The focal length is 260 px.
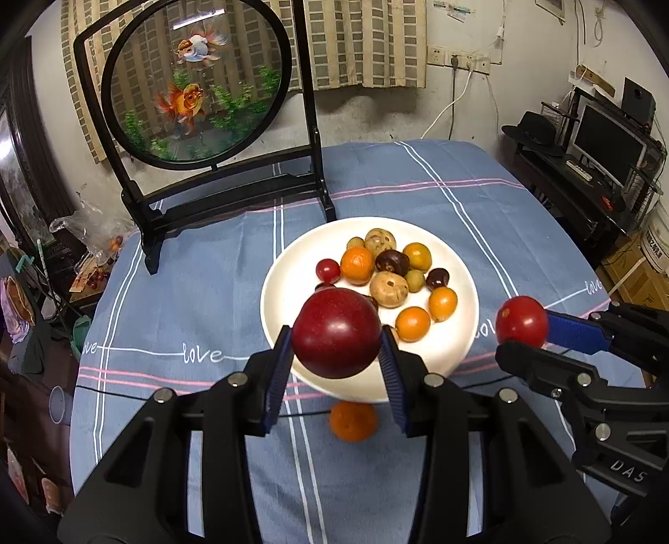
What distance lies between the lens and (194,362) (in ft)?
0.880

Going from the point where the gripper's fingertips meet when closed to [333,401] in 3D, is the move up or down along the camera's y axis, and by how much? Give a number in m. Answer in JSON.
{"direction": "down", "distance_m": 0.104}

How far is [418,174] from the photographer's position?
0.469 meters

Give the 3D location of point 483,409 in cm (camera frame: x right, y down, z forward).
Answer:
(4.9, 4.7, 6.4)

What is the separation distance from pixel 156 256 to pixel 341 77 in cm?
83.1

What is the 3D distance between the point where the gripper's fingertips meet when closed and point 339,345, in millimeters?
34

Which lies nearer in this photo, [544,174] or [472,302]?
[472,302]

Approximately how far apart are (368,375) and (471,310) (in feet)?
0.452

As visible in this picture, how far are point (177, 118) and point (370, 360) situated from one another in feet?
1.328

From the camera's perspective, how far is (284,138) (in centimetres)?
98.1

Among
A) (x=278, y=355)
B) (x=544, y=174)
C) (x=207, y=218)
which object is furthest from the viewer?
(x=544, y=174)

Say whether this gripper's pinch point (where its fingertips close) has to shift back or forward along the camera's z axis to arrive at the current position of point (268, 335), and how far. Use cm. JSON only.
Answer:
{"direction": "forward", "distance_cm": 12.7}

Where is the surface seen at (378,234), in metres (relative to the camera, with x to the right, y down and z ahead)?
(0.057, -0.040, 0.331)

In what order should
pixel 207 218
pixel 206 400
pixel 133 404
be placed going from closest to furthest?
1. pixel 206 400
2. pixel 133 404
3. pixel 207 218

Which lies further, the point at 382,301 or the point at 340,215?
the point at 340,215

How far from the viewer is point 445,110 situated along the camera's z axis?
914 millimetres

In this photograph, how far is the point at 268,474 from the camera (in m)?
0.187

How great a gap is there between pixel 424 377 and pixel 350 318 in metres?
0.037

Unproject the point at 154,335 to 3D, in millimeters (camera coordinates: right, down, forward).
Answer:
(-259, 101, 293)

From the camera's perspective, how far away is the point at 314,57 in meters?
0.658

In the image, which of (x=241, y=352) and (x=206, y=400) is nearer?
(x=206, y=400)

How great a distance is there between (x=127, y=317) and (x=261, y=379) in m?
0.388

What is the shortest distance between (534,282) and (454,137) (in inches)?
40.24

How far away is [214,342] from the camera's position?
0.940ft

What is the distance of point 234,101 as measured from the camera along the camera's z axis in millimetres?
300

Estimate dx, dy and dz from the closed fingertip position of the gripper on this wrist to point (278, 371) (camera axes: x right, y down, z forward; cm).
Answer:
(-2.1, 0.5, -4.1)

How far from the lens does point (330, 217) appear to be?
41.8cm
